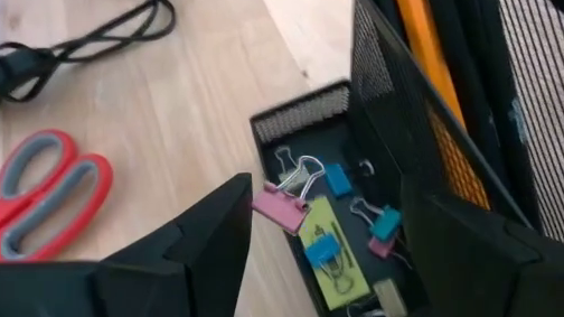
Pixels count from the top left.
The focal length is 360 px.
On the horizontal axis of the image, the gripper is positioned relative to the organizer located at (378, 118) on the left.
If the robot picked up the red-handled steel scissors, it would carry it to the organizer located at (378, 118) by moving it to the right in the frame.
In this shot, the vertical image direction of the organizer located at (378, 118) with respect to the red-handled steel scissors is up.
